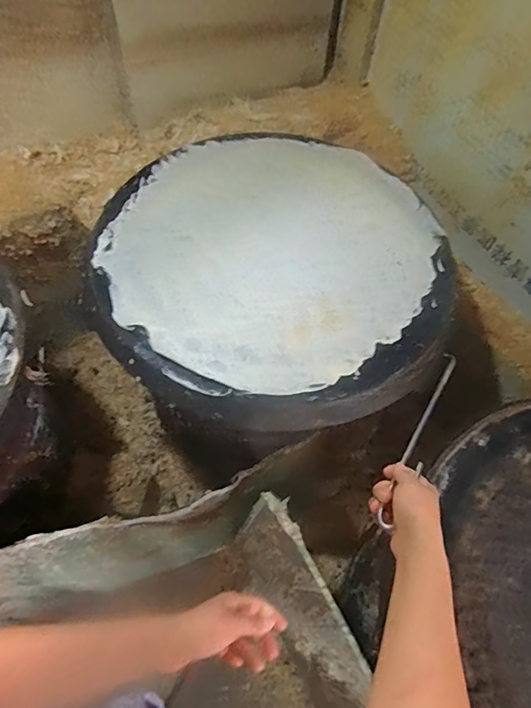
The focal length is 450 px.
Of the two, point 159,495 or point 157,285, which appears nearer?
point 157,285

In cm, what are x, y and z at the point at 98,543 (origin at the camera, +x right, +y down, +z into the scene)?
(-29.6, 33.5, 79.2)

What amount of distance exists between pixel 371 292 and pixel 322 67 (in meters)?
0.78

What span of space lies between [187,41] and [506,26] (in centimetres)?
61.6

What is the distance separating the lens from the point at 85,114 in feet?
3.29

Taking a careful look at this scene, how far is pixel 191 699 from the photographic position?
106.2cm

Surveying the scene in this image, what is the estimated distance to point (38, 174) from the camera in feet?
3.22

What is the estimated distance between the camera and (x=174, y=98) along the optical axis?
3.392 ft

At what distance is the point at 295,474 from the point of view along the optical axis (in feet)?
3.56

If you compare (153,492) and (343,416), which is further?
(153,492)

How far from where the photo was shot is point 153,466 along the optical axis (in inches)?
45.85

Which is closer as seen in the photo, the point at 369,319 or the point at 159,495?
the point at 369,319

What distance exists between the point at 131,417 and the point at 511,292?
99.1cm

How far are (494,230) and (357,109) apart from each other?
43.2 cm

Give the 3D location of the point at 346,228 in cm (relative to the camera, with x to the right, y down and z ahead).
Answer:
(14.1, -21.8, 77.9)

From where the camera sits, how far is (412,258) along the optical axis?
30.21 inches

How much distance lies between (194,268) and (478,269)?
69.3 cm

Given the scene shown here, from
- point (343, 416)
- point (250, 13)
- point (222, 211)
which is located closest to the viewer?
point (343, 416)

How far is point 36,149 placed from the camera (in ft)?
3.26

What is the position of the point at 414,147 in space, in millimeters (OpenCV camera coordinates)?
(349, -485, 1050)

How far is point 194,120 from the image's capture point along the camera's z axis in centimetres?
104.0

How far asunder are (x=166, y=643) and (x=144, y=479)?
26.68 inches

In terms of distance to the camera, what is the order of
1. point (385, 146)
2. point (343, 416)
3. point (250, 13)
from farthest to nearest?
point (385, 146) → point (250, 13) → point (343, 416)
